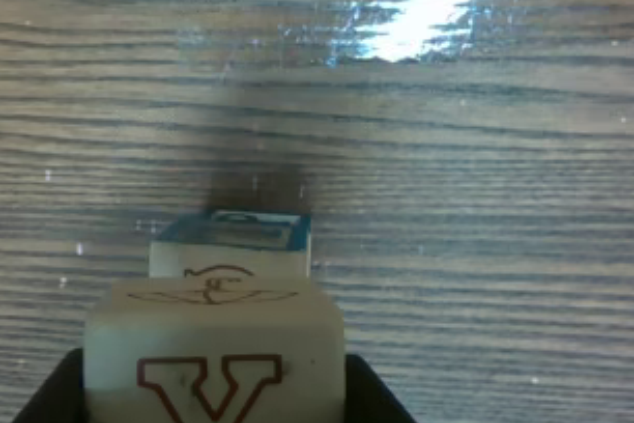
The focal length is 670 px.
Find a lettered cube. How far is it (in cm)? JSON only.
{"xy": [214, 353], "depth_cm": 8.2}
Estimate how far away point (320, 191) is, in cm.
18.4
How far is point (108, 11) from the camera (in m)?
0.188
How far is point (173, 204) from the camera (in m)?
0.189
